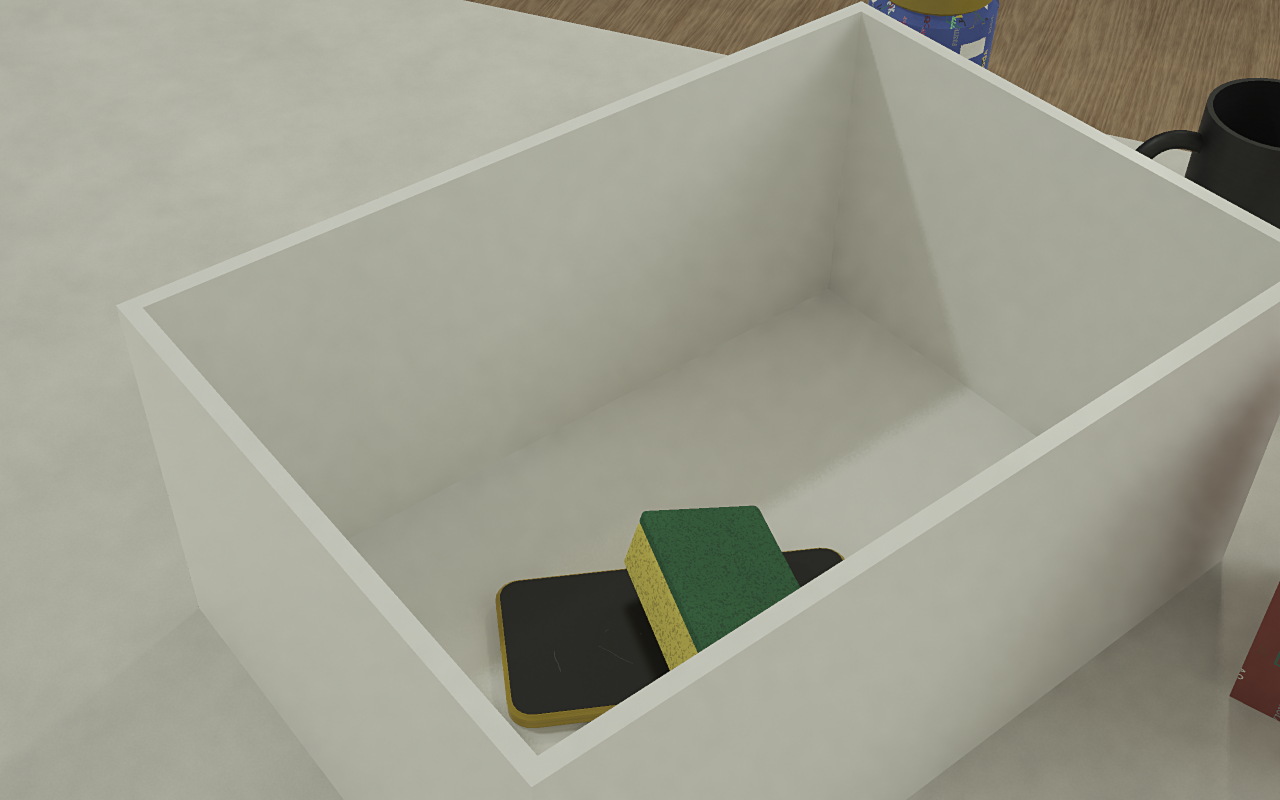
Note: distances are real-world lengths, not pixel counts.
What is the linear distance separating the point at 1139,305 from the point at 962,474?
12.1cm

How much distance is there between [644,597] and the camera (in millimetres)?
647

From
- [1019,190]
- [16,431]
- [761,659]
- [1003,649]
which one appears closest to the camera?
[761,659]

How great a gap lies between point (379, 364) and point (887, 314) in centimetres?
28.9

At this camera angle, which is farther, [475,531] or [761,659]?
[475,531]

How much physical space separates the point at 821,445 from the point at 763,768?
27.2 centimetres

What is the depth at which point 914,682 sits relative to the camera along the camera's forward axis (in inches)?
21.63

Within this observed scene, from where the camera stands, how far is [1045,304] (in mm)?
719

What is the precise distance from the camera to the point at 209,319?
58.6cm

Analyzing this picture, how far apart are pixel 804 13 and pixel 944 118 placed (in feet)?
6.219

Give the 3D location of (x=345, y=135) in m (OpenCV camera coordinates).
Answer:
(-0.182, -0.164, 0.959)

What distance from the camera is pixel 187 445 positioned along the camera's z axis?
1.860 ft

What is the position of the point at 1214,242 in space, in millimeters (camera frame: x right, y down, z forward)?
(233, -64, 627)

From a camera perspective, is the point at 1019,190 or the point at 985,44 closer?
the point at 1019,190

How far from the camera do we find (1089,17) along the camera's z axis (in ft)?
8.350

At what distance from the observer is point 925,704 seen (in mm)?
568

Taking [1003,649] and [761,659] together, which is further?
[1003,649]

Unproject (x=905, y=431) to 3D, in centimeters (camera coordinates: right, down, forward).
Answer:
(13.1, 1.6, 76.3)

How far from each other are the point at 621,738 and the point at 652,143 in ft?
1.092

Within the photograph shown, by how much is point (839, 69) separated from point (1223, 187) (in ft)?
0.724

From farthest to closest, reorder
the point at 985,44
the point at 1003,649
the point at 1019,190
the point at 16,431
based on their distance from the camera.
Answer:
1. the point at 985,44
2. the point at 16,431
3. the point at 1019,190
4. the point at 1003,649

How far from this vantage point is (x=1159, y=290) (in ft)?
2.167

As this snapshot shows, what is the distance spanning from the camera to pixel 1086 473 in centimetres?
54.5
